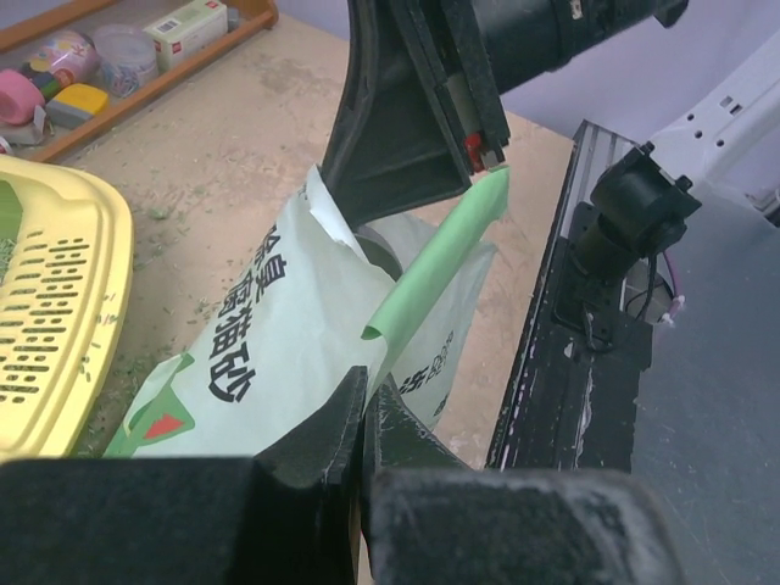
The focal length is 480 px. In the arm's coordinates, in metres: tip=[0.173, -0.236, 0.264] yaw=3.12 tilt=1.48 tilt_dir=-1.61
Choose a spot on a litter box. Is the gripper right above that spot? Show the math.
Litter box: at (66, 283)
Going straight down, the gripper lands at: (369, 376)
Error right in the image ≈ -0.182 m
Error up in the image ≈ 0.123 m
Image right, in the arm's axes = (cos(yaw), sin(yaw)) = (cos(3.12), sin(3.12)) = (-1.000, 0.022)
Image up, in the arm's axes = (-sin(yaw), cos(yaw)) = (-0.022, -1.000)
Move = error right * image right + error up * image up = -0.182 * (-1.000, 0.022) + 0.123 * (-0.022, -1.000) = (0.179, -0.127) m
Goal = tip + move = (0.173, -0.236) + (0.179, -0.127) = (0.352, -0.363) m
Distance to move = sqrt(0.179^2 + (-0.127)^2) = 0.219 m
Lined up (within 0.02 m)? 0.219 >= 0.02, so no
